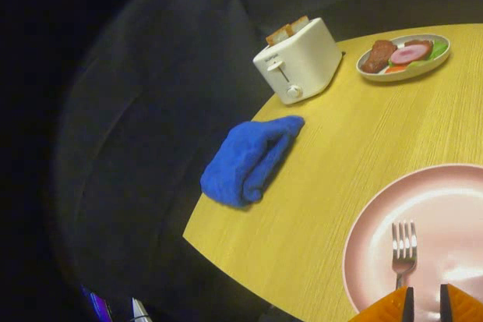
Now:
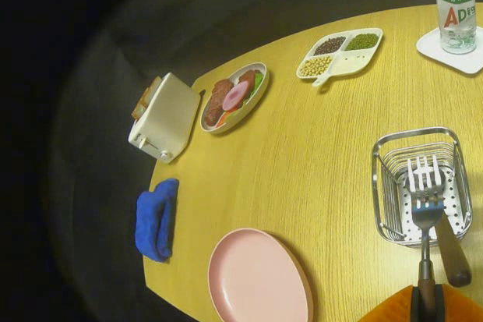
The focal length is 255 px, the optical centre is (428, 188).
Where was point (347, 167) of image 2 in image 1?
out of view
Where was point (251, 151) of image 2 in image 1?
[439, 102]
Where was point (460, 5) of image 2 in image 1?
out of view
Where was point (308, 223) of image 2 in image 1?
out of view
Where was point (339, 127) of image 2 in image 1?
out of view
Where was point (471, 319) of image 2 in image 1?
on the gripper
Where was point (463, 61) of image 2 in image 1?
out of view
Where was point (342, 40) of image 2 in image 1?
out of view
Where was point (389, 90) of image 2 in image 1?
out of view
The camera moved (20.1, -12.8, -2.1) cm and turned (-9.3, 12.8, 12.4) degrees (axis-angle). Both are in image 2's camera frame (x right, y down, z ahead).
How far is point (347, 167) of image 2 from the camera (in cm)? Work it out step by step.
Same point in image 1: out of view, so can't triangulate
Depth ≈ 31.9 cm
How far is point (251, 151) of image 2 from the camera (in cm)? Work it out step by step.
Same point in image 1: (439, 102)
Lens distortion: too large to triangulate
Depth ≈ 35.8 cm
